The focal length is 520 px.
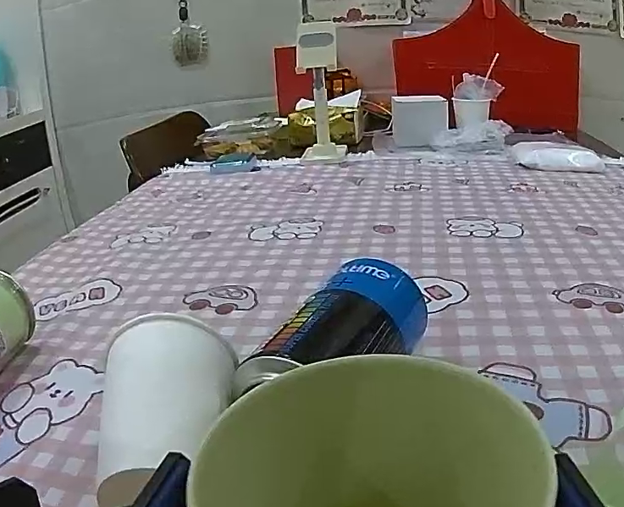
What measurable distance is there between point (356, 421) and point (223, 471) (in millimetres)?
40

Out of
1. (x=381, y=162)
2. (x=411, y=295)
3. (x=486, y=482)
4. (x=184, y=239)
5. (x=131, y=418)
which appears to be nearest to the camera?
(x=486, y=482)

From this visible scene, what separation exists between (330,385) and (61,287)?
447 millimetres

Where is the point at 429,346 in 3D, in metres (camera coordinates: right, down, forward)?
(0.076, 0.059, 0.327)

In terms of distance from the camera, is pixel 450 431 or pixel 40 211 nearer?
pixel 450 431

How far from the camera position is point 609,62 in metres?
1.135

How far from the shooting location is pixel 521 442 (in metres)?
0.105

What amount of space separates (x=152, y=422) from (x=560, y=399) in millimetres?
214

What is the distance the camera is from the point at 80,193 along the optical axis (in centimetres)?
159.1

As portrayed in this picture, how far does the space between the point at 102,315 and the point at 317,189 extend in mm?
359

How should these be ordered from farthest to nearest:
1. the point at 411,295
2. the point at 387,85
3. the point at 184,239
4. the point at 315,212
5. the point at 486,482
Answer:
the point at 387,85 → the point at 315,212 → the point at 184,239 → the point at 411,295 → the point at 486,482

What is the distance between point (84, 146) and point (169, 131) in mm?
604

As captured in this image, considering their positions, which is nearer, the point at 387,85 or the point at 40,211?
the point at 387,85

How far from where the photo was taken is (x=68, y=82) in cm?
144.9

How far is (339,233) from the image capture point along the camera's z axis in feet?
1.757

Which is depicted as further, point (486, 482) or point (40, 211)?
point (40, 211)

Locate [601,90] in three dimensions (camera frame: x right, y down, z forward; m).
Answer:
(0.733, -0.449, 1.169)

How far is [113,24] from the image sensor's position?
135.7 cm

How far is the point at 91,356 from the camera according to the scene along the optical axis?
14.16 inches

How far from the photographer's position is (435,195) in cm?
63.1

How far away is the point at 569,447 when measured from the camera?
225 millimetres

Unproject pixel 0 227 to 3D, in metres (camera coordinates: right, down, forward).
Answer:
(-0.886, -0.102, 1.299)

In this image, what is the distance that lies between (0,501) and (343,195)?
0.578m
